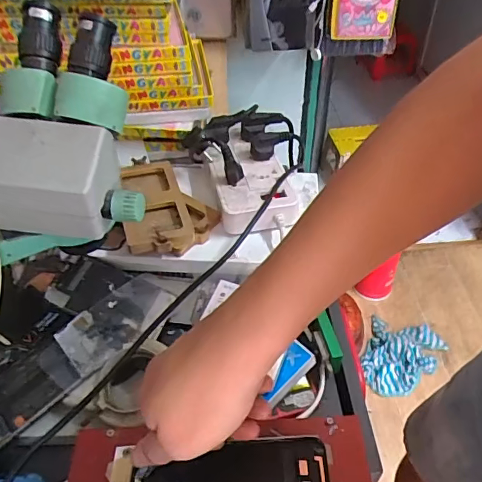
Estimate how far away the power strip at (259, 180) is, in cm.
67.2
